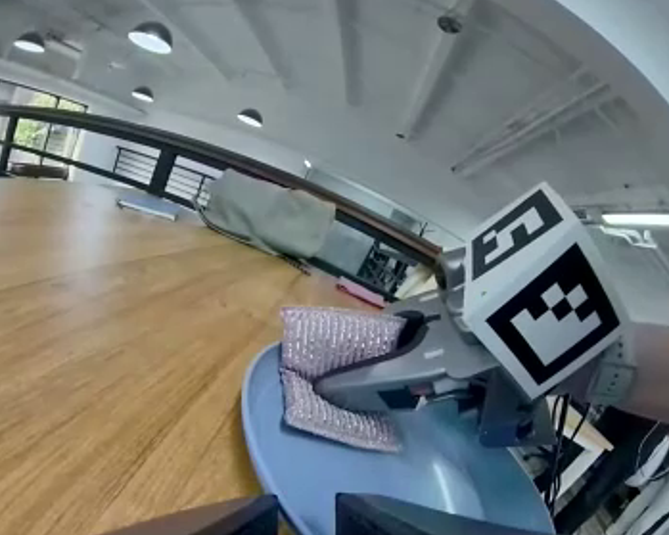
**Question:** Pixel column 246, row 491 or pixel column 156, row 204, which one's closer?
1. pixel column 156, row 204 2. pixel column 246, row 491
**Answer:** 2

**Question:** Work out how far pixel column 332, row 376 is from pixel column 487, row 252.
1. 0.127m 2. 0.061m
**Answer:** 1

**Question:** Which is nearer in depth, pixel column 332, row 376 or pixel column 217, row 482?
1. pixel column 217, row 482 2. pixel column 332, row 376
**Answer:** 1

